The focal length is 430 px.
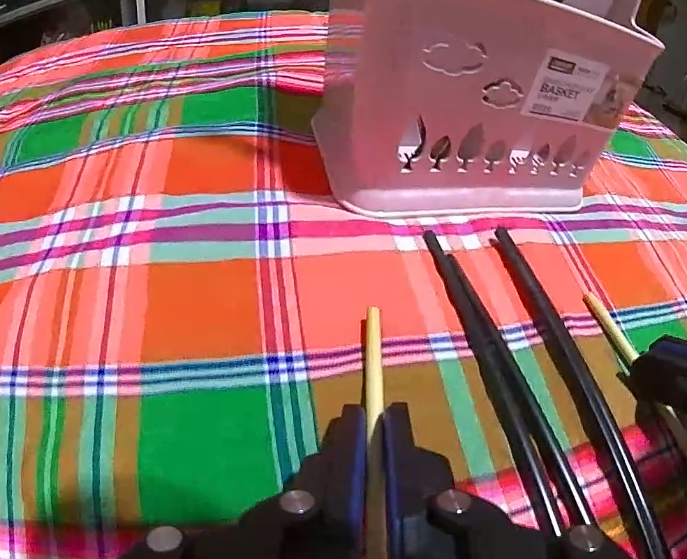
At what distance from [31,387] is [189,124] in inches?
6.25

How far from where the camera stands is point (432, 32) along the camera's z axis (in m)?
0.13

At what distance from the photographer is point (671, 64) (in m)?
2.48

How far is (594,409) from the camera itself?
0.428 ft

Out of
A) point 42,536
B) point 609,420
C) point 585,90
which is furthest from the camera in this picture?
point 585,90

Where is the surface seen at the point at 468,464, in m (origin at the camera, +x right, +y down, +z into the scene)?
(0.038, 0.057, 0.120)

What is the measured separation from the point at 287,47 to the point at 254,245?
0.22 meters

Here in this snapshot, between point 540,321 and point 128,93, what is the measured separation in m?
0.28

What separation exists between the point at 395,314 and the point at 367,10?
111mm

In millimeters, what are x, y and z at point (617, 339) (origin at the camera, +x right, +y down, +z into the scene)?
(114, 24, 151)

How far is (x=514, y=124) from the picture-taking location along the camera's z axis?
0.552 feet

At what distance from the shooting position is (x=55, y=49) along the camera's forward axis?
35.7cm

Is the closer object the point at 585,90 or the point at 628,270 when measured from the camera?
the point at 585,90

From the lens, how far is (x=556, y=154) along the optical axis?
18.8 cm

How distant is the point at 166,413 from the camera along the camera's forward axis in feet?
0.40

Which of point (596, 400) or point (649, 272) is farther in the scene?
point (649, 272)

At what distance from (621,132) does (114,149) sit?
0.38m

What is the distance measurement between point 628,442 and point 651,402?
0.080 ft

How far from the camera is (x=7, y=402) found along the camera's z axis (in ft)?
0.37

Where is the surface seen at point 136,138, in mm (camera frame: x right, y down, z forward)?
(-113, -78, 206)

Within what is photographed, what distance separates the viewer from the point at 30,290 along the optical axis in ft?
0.46

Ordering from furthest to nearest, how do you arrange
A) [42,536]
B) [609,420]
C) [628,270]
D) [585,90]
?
[628,270]
[585,90]
[609,420]
[42,536]

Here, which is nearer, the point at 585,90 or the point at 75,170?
the point at 585,90
